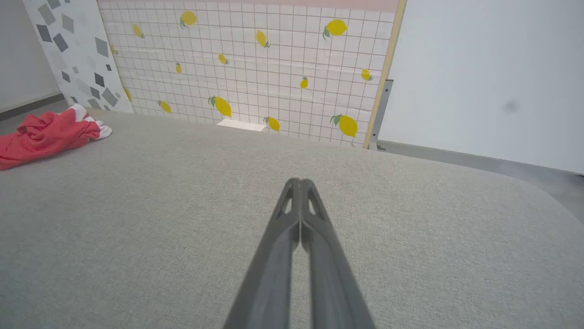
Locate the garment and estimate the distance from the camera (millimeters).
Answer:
[46, 135], 369 millimeters

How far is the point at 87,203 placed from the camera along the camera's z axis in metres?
0.30

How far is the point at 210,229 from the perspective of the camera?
10.82 inches

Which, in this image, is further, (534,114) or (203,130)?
(534,114)

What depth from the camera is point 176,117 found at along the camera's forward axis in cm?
117.1

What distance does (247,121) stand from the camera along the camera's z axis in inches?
41.87

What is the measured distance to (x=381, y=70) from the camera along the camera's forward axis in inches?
31.41

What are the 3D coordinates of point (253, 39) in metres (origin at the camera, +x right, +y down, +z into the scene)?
(-0.151, -0.476, 0.861)

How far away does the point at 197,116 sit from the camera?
113.4cm

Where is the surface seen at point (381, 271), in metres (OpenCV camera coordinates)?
(0.094, 0.115, 0.241)

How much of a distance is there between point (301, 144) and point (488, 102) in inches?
34.53

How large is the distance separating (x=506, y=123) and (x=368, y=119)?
56.5cm

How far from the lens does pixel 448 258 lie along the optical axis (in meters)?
0.26

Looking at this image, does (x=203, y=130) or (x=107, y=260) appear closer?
(x=107, y=260)

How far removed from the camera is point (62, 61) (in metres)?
1.17

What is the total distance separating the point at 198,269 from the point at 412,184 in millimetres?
333

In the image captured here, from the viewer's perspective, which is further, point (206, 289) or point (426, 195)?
point (426, 195)

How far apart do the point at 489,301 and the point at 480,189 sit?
0.22 meters
